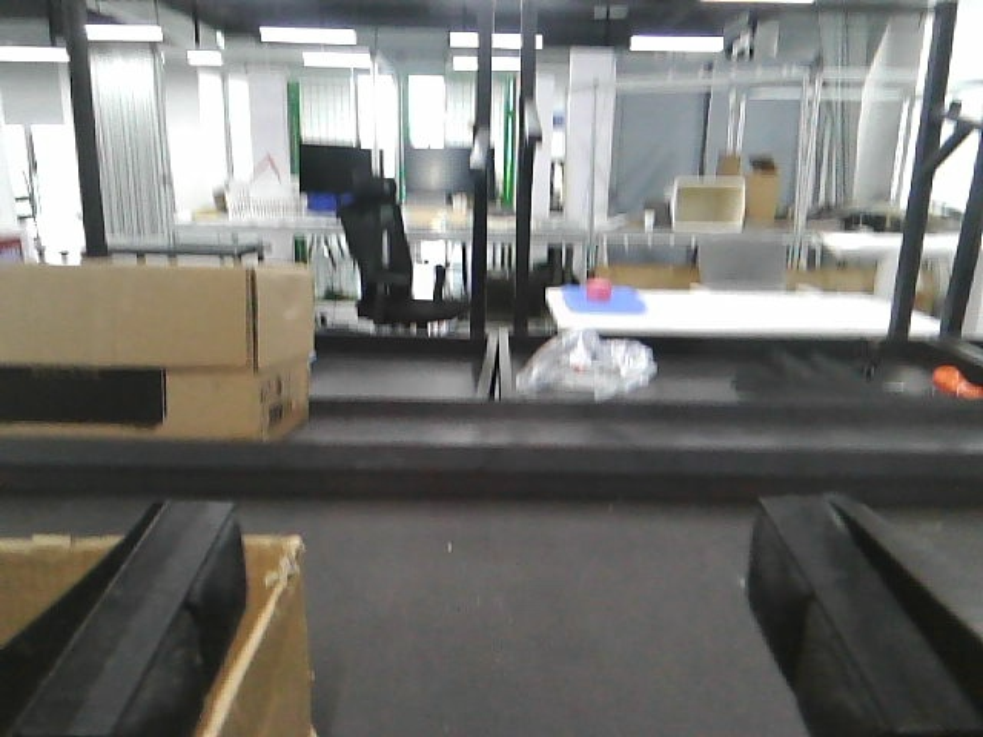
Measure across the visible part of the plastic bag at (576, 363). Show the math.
Real span: about 27.1 cm
Endpoints: (530, 360), (656, 370)
Apparent span = sqrt((656 - 530)^2 + (370 - 360)^2) = 126 px
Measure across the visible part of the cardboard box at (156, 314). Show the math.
Real span: about 12.6 cm
Endpoints: (155, 367), (157, 265)
Apparent span = sqrt((157 - 155)^2 + (367 - 265)^2) = 102 px
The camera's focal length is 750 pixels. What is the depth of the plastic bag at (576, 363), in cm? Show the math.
Depth = focal length * real span / apparent span = 750 * 27.1 / 126 = 161.3 cm
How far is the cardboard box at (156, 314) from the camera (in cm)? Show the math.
Depth = focal length * real span / apparent span = 750 * 12.6 / 102 = 92.6 cm
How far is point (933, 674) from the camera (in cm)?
7.1
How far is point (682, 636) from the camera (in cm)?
69.1
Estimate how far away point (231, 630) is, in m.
0.102
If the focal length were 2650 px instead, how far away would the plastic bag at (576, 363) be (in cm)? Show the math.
Depth = focal length * real span / apparent span = 2650 * 27.1 / 126 = 570.0 cm
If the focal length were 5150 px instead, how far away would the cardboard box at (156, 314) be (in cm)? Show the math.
Depth = focal length * real span / apparent span = 5150 * 12.6 / 102 = 636.2 cm
